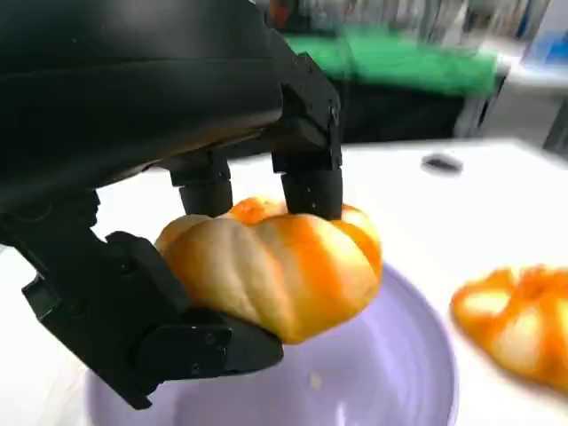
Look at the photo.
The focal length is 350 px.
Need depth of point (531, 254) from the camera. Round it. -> The depth is 13 in.
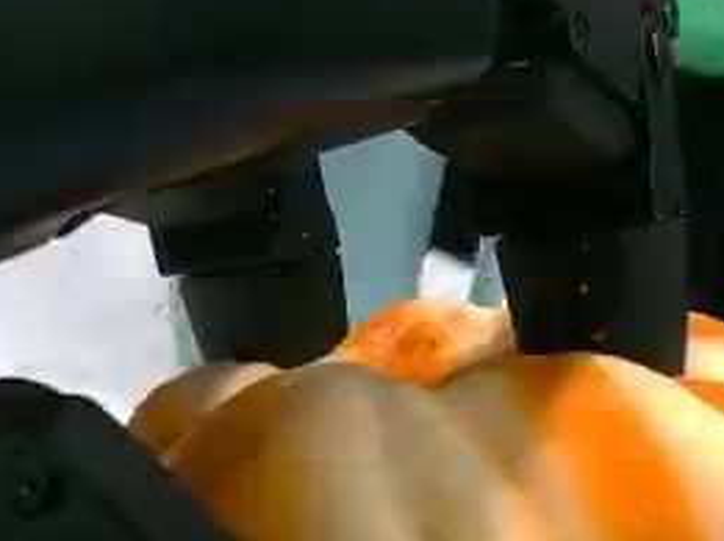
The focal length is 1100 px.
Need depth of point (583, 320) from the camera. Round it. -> The depth is 5 in.
